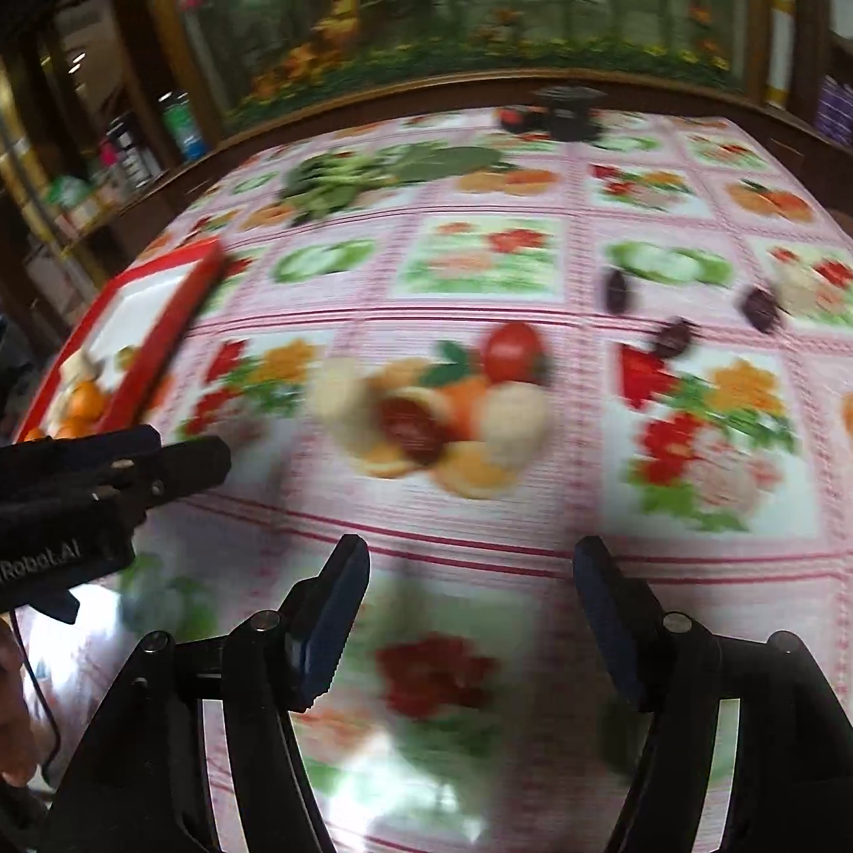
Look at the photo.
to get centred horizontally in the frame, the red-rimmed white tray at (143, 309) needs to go right.
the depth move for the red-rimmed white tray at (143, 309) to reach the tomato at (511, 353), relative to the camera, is closer
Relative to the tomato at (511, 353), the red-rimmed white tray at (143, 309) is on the left in the image.
